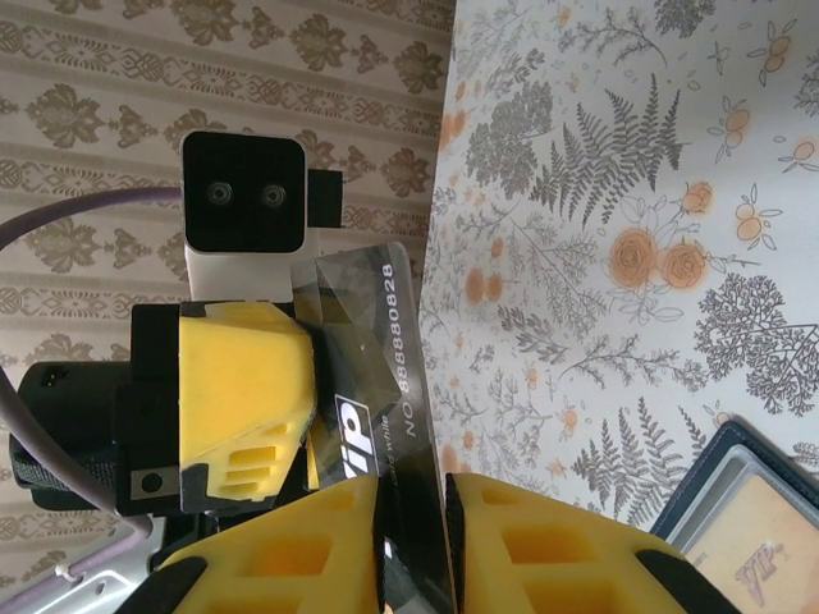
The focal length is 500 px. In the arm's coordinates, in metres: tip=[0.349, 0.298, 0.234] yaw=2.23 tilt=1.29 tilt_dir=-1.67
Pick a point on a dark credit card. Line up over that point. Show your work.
Dark credit card: at (384, 346)
Going straight down, the gripper lands at: (419, 496)
Gap right in the image ≈ 0.013 m (measured parallel to the ground, though from here the point appears left of the landing spot)
Gap up in the image ≈ 0.025 m
Image right, in the arm's axes = (cos(yaw), sin(yaw)) = (cos(2.23), sin(2.23)) = (-0.612, 0.790)
Image up, in the arm's axes = (-sin(yaw), cos(yaw)) = (-0.790, -0.612)
Move = gap right · image right + gap up · image up = 0.013 · (-0.612, 0.790) + 0.025 · (-0.790, -0.612) = (-0.028, -0.005) m
Goal = tip + move = (0.349, 0.298) + (-0.028, -0.005) = (0.321, 0.293) m
Length of the move = √((-0.028)² + (-0.005)²) = 0.028 m
Lined up before moving (within 0.02 m)? 0.028 ≥ 0.02, so no
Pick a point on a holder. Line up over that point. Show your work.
Holder: at (717, 471)
Going straight down, the gripper lands at: (419, 496)
Gap right in the image ≈ -0.104 m (measured parallel to the ground, though from here the point appears right of the landing spot)
Gap up in the image ≈ -0.005 m (measured parallel to the ground, though from here the point appears above the landing spot)
Image right, in the arm's axes = (cos(yaw), sin(yaw)) = (cos(2.23), sin(2.23)) = (-0.612, 0.790)
Image up, in the arm's axes = (-sin(yaw), cos(yaw)) = (-0.790, -0.612)
Move = gap right · image right + gap up · image up = -0.104 · (-0.612, 0.790) + (-0.005) · (-0.790, -0.612) = (0.068, -0.079) m
Goal = tip + move = (0.349, 0.298) + (0.068, -0.079) = (0.417, 0.219) m
Length of the move = √(0.068² + (-0.079)²) = 0.104 m
Lined up before moving (within 0.02 m)? 0.104 ≥ 0.02, so no
